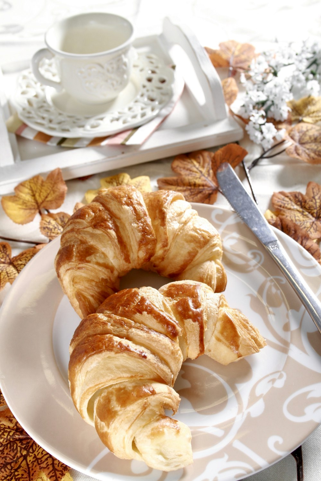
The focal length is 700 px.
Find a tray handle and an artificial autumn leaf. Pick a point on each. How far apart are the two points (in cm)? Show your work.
Tray handle: pixel (199, 67), depth ≈ 63.8 cm
Artificial autumn leaf: pixel (200, 172), depth ≈ 61.7 cm
Difference across the image ≈ 9.9 cm
Depth difference = 63.8 - 61.7 = 2.1 cm
Distance = √(difference across the image² + depth difference²) = √(9.9² + 2.1²) = 10.1 cm
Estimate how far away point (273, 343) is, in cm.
49.1
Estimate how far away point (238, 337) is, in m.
0.468
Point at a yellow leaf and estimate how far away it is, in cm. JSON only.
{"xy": [121, 181], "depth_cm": 61.0}
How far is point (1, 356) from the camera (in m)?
0.482
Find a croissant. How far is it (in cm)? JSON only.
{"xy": [151, 364], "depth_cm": 44.2}
